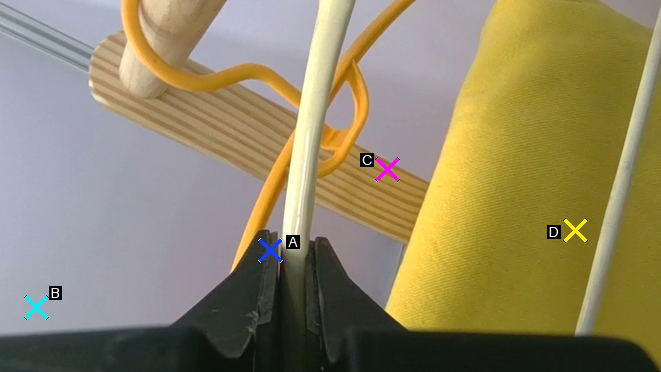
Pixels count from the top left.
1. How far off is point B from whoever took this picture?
720 mm
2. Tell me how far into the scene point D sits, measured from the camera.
244 mm
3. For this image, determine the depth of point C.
357 mm
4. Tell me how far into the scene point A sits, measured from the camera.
124 mm
